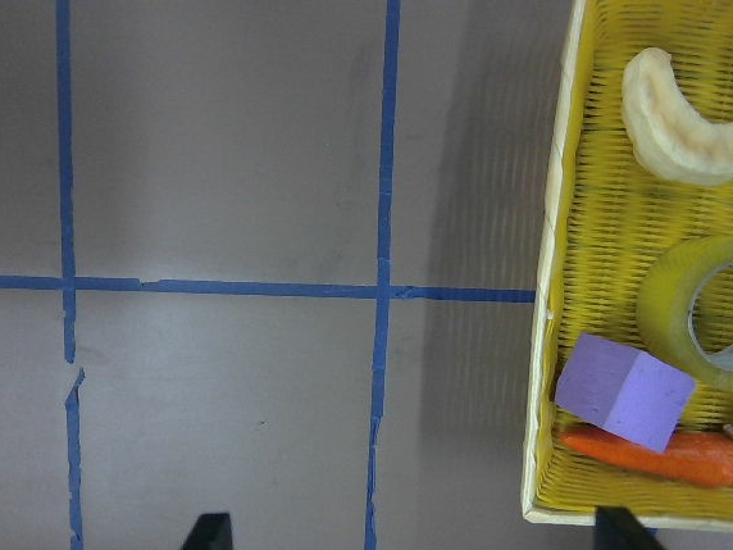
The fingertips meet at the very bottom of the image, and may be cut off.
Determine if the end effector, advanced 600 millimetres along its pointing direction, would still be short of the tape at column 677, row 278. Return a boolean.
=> False
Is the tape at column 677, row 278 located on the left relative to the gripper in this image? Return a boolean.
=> False
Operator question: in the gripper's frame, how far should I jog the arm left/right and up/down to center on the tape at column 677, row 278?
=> Right by 212 millimetres; up by 52 millimetres
